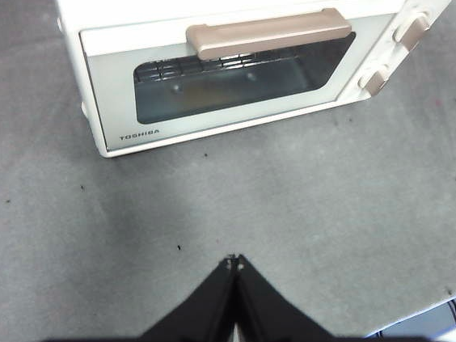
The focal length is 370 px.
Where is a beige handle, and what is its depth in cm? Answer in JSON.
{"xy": [213, 42], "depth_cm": 26.0}
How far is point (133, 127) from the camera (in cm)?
36.2
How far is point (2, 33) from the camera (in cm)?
45.9
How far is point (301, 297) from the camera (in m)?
0.397
